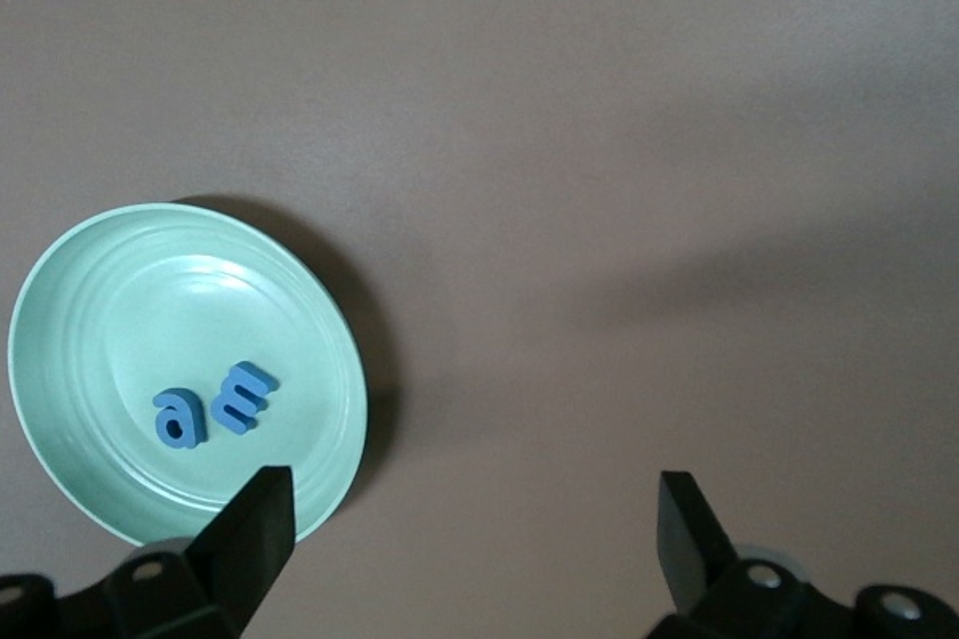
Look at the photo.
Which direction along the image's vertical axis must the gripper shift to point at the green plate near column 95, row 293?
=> Up, in its own frame.
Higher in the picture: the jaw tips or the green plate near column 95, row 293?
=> In the picture, the green plate near column 95, row 293 appears higher than the jaw tips.
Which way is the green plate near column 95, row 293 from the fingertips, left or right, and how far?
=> Roughly 8.7in left.
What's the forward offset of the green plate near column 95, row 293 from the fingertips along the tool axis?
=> Roughly 6.9in ahead of the tips.
